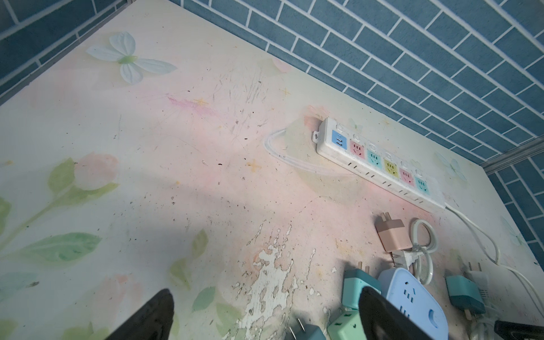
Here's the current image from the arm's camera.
Are my finger tips less than 52 cm off from the teal plug seen at (465, 298)?
A: Yes B: No
A: Yes
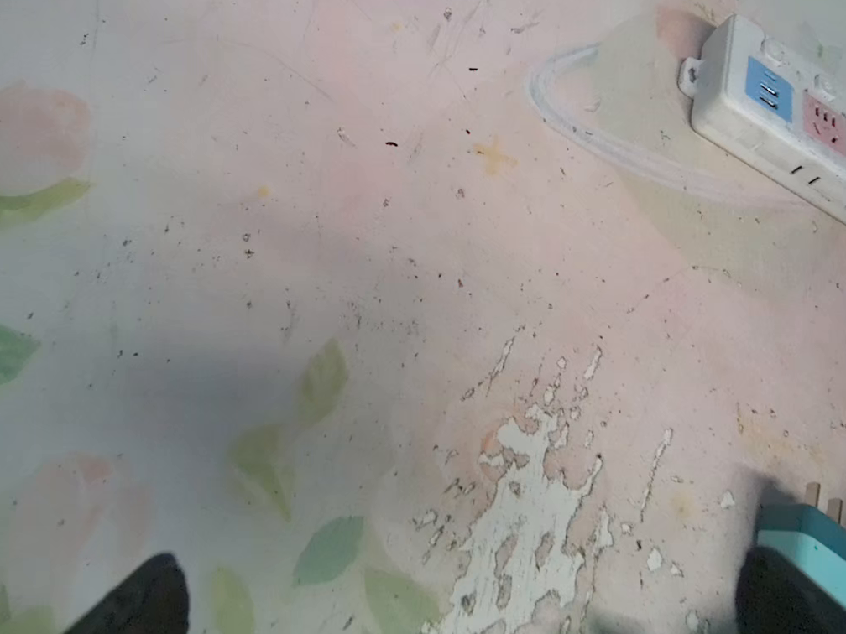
Are my finger tips less than 20 cm off from the square power strip seen at (773, 109)?
A: Yes B: No
B: No
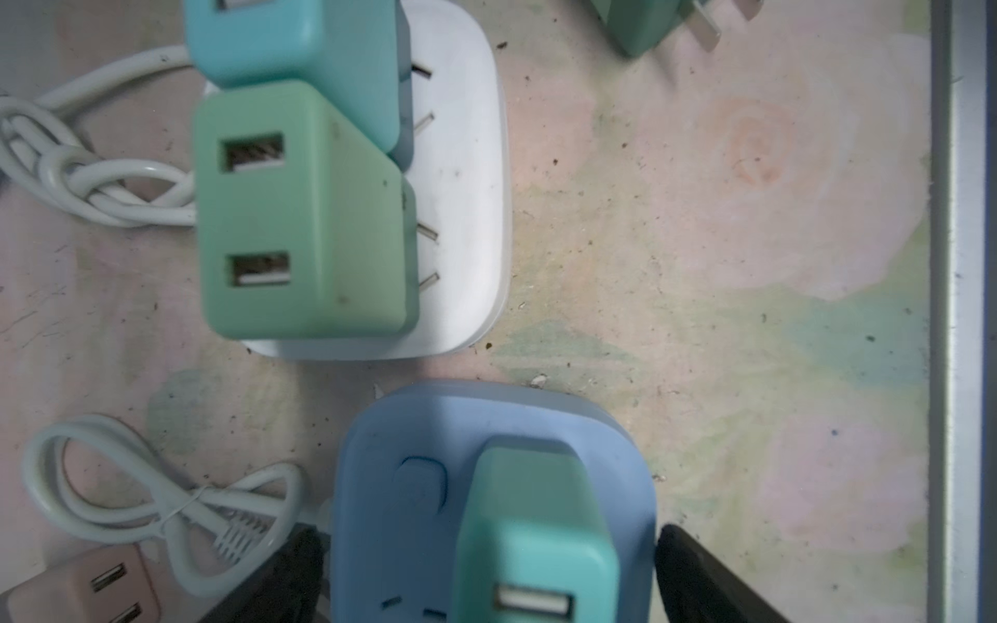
Are my finger tips less than 3.6 cm off from the teal-green plug seen at (306, 202)?
A: Yes B: No
B: No
